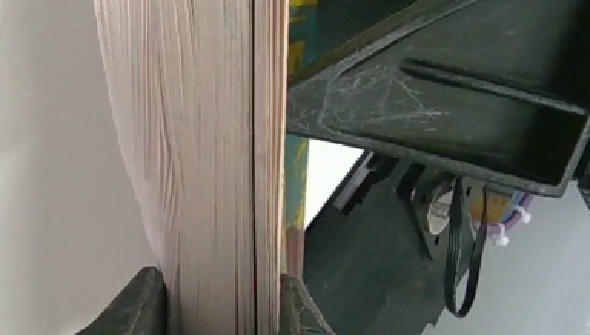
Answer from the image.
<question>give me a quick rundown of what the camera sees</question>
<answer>A thick stack of pages, seen edge-on, runs down the left-center of the view, with dark gripper fingers at the bottom. A scratched dark plastic part sticks in from the upper right, and below it there's a dark surface with a looped black strap and a purple cable. The background on the left is plain and light grey.</answer>
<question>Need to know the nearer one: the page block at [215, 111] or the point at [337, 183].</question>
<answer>page block at [215, 111]</answer>
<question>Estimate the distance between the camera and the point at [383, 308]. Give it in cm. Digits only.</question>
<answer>38.2</answer>
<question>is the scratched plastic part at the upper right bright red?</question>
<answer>No, the scratched plastic part is black or very dark grey.</answer>
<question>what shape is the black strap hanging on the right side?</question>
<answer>It hangs down in a long, narrow loop.</answer>
